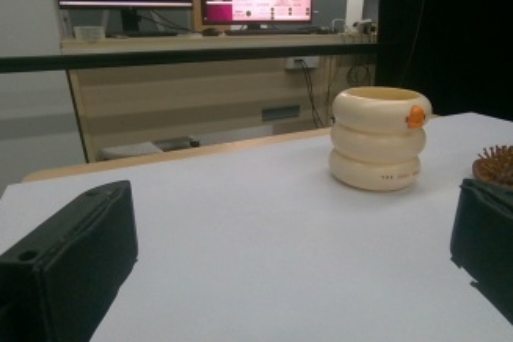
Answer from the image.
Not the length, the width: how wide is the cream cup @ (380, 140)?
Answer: 9.6 centimetres
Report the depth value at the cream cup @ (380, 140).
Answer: 34.7 centimetres
